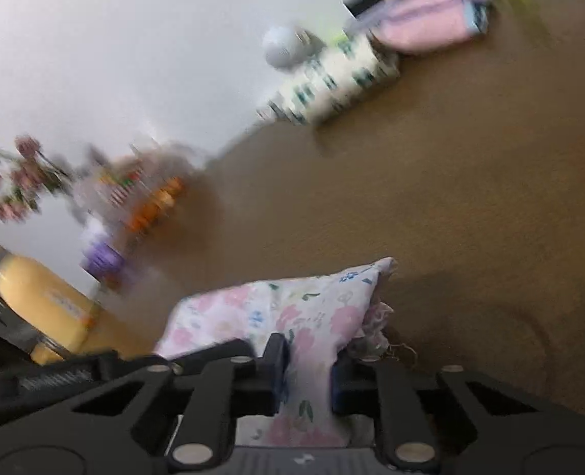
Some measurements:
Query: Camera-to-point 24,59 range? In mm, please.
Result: About 754 mm from the camera.
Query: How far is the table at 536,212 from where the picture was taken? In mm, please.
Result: Roughly 172 mm from the viewpoint.
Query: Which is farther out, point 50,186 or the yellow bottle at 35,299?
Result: Point 50,186 is deeper.
